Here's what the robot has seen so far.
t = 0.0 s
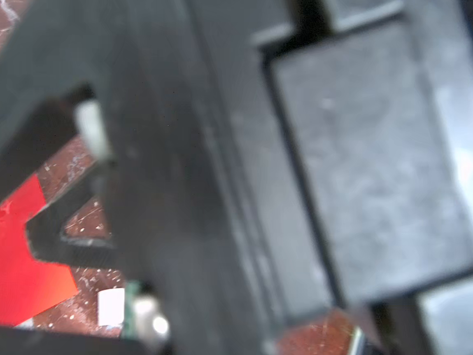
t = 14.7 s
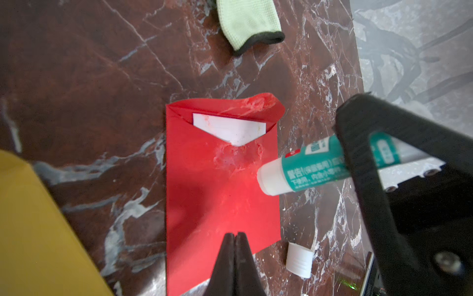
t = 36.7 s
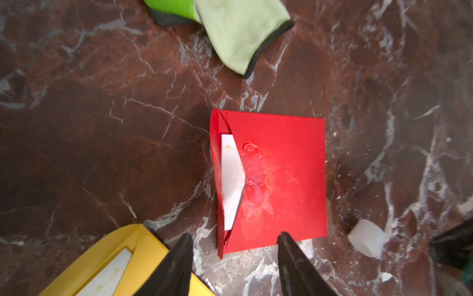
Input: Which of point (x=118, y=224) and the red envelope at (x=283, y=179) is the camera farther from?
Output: the red envelope at (x=283, y=179)
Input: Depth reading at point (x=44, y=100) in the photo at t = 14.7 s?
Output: approx. 7.3 centimetres
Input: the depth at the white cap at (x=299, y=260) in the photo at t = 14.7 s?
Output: approx. 15.9 centimetres
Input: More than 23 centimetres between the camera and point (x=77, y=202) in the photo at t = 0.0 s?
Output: no
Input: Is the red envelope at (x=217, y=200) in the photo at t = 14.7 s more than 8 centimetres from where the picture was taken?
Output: yes
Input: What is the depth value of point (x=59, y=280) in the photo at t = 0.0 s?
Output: approx. 19.2 centimetres
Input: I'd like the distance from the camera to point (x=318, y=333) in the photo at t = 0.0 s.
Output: approx. 31.6 centimetres
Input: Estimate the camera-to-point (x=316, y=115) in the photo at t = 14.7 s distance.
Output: approx. 23.7 centimetres
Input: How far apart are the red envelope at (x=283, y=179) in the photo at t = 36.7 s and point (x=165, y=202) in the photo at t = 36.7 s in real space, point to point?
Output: approx. 10.1 centimetres
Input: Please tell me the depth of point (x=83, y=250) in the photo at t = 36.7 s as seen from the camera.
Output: approx. 11.1 centimetres
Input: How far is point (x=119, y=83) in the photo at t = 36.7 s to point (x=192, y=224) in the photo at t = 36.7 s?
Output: approx. 11.3 centimetres
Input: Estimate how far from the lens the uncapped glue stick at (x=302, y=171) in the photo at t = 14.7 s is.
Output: approx. 9.3 centimetres
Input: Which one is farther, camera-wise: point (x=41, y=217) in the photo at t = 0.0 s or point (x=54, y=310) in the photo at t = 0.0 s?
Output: point (x=54, y=310) in the photo at t = 0.0 s
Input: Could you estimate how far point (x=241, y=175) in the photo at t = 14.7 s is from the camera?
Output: approx. 13.6 centimetres
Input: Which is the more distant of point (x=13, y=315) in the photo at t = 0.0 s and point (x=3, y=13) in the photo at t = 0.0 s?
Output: point (x=3, y=13) in the photo at t = 0.0 s
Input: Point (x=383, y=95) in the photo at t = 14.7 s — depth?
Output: approx. 44.9 centimetres
